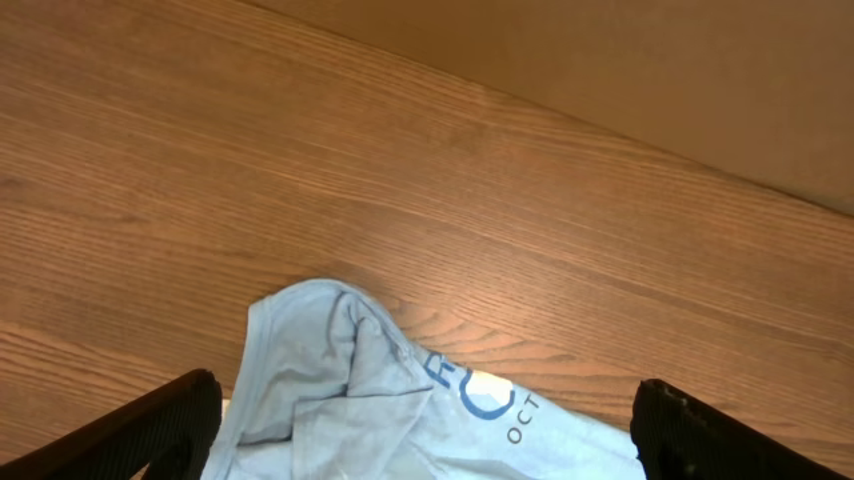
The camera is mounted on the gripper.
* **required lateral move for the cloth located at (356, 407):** left
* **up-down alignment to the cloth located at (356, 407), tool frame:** down by 0.244 metres
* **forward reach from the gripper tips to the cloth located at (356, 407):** 0.222 metres
